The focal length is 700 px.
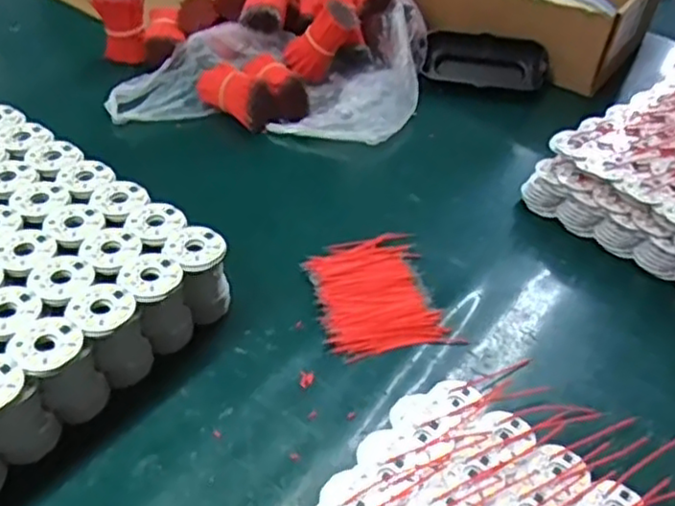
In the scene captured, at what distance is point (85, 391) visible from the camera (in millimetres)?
352

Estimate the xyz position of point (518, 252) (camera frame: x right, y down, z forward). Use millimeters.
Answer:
(128, 0, 492)

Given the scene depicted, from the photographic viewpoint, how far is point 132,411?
0.37 meters

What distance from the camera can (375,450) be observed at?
1.172 ft

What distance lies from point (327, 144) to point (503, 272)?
184mm

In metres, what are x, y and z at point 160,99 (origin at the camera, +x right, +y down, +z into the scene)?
(-0.151, -0.132, 0.596)

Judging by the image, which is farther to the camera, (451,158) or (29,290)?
(451,158)

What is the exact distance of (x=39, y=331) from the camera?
323mm

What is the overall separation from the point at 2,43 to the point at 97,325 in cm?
49.7

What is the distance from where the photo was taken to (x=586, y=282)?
18.62 inches

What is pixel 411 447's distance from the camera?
14.07 inches

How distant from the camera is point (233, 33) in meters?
0.62

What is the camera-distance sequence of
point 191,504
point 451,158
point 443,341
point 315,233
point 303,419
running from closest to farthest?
point 191,504
point 303,419
point 443,341
point 315,233
point 451,158

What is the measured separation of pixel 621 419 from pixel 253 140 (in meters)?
0.35

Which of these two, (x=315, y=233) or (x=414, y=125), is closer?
(x=315, y=233)

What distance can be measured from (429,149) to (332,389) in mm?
258

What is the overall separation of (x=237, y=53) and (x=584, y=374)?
40.4 cm

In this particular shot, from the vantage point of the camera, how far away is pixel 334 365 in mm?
404

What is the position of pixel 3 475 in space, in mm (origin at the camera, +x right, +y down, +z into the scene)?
(-156, 104, 325)

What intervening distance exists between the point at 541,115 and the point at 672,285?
208mm

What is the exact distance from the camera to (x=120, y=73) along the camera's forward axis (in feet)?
2.05

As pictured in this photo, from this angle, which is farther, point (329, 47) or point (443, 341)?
point (329, 47)

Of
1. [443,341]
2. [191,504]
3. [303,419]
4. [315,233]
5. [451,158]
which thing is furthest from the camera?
[451,158]
